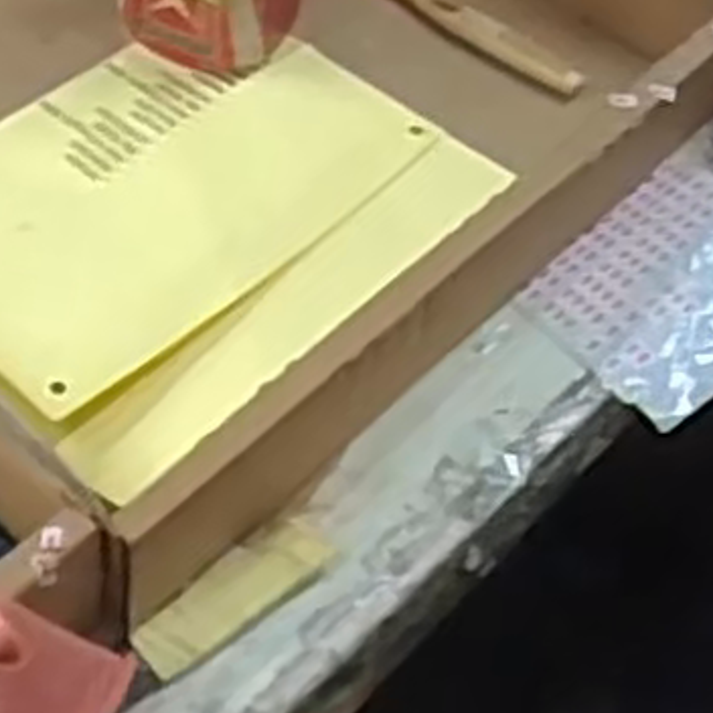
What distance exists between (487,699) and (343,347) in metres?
0.66

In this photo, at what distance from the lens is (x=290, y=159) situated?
0.58m

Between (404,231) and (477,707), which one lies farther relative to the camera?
(477,707)

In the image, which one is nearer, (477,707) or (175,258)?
(175,258)

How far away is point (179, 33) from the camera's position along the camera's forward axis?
590 mm

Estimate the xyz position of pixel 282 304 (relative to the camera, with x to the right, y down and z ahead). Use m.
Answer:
(-0.026, -0.018, 0.533)

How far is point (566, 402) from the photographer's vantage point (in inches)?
21.15

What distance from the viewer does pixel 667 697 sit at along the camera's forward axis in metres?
1.10

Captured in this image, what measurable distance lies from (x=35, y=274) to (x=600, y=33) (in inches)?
10.37

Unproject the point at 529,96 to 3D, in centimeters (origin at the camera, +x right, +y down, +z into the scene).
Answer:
(7.0, -10.5, 61.2)

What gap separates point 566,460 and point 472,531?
50 mm

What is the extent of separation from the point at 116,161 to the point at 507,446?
0.589 ft

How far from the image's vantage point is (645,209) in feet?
1.93

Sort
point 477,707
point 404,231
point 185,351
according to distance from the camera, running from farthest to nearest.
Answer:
point 477,707
point 404,231
point 185,351

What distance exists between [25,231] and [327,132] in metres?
0.13

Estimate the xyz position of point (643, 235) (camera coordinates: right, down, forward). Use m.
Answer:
(0.108, -0.046, 0.579)

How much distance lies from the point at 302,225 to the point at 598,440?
13.1cm

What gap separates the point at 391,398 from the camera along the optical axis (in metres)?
0.52

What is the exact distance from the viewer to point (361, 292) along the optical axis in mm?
542

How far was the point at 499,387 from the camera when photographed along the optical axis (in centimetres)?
53.3

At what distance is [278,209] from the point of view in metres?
0.56

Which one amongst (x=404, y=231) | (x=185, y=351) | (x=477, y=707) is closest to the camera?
(x=185, y=351)

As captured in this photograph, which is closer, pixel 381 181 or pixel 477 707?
pixel 381 181
